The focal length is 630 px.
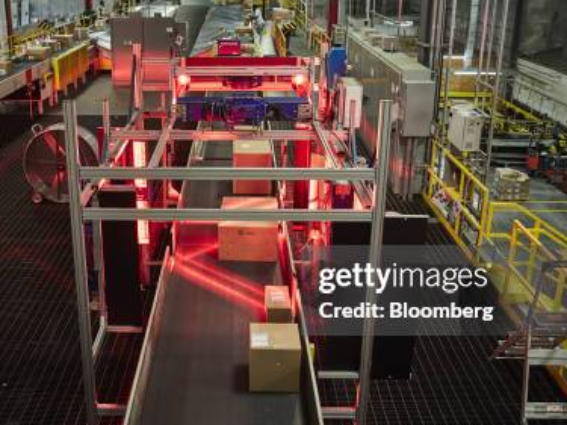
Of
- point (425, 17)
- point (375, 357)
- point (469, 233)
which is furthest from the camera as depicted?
point (425, 17)

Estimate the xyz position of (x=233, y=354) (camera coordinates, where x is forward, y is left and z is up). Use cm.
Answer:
(542, 43, -122)

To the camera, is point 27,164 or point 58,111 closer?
point 27,164

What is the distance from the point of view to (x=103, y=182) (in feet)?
21.3

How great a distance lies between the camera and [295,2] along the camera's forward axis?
106ft

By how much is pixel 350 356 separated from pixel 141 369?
101 inches

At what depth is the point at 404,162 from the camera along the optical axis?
455 inches

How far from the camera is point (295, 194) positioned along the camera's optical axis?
29.5 ft

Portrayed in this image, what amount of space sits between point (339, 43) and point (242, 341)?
1469cm

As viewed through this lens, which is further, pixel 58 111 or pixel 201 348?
pixel 58 111

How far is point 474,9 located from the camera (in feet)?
84.1

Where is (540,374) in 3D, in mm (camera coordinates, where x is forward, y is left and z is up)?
(6788, -2597, -1641)

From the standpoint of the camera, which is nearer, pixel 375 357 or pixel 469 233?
pixel 375 357

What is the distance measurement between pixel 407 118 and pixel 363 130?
413 centimetres

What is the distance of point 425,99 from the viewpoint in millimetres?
10868

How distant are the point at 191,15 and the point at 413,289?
16.9 meters

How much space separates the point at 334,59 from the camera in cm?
1540

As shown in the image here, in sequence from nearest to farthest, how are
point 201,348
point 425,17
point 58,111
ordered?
point 201,348 < point 425,17 < point 58,111

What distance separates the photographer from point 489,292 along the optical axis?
8138mm

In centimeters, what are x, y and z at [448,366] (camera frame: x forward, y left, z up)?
(685, -170, -161)

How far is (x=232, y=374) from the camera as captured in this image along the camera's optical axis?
204 inches

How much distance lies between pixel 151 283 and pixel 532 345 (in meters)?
4.51

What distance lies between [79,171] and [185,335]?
2.02 m
